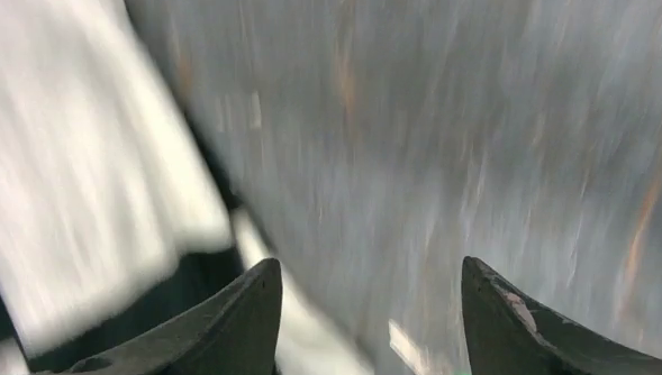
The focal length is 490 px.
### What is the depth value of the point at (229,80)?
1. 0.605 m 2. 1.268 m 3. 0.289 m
3.

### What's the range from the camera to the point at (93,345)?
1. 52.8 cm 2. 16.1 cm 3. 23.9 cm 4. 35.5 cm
3.

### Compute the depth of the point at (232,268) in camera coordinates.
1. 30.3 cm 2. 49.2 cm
1.

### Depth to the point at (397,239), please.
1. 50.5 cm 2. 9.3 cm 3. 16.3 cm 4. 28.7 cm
4.

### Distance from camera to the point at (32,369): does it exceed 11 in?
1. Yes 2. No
2.

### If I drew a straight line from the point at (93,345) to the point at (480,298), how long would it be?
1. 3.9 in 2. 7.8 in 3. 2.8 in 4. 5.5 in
2.

